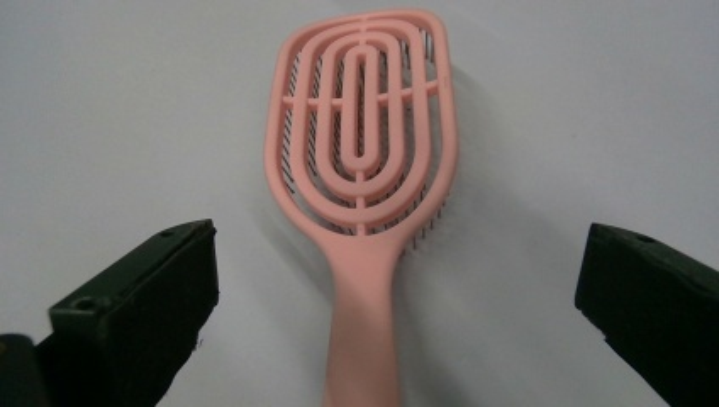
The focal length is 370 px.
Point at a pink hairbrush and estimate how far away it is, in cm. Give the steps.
Pixel: (360, 148)
Opposite edges: (282, 208), (440, 208)
Size in pixels = 440 - 282 = 158 px
Real size ≈ 5.6 cm
Distance from the camera = focal length · real size / size in pixels = 370 · 5.6 / 158 = 13.1 cm
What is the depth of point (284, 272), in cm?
15.5
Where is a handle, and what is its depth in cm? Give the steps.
Pixel: (360, 382)
Opposite edges: (331, 327), (392, 327)
Size in pixels = 392 - 331 = 61 px
Real size ≈ 2.0 cm
Distance from the camera = focal length · real size / size in pixels = 370 · 2.0 / 61 = 12.1 cm
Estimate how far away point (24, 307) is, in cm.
15.8
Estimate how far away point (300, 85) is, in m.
0.149
